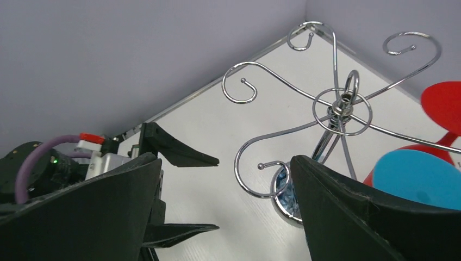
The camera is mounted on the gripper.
Q1. State whether the rack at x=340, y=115 appears left or right of the gripper.
Options: left | right
A1. right

Q2. distance camera the rack
Options: 22.9 centimeters | 15.3 centimeters
A2. 22.9 centimeters

